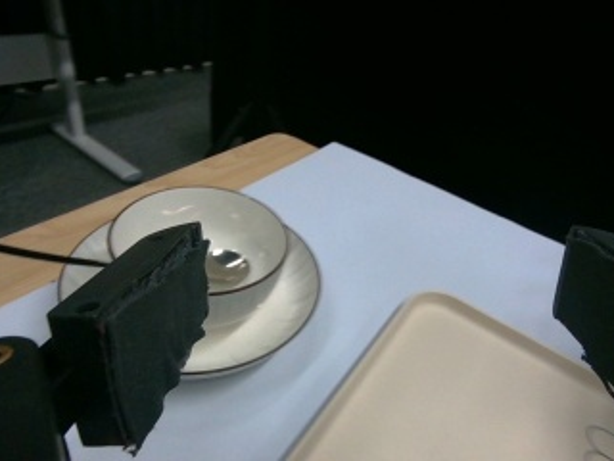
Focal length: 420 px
Can you tell how far the tray at (472, 383) is from the camera (centimetres)? Number only.
30
Can you tell how far the bowl at (225, 225) is from the camera (centimetres)? Number only.
33
Along the viewing direction, how far away is the surface at (538, 396) (centimetres)? Number only.
30
What's the distance from my viewpoint to the surface at (281, 377) (centimetres)? Number only.
29
Work out how far the surface at (593, 396) is from the camera's viewpoint. Measure in centimetres. Number only.
31
What is the distance between the camera and the surface at (388, 208) (centimetres)? Number only.
49
Guess how far the surface at (192, 436) is from the lens. Measure in centimetres. Number only.
25
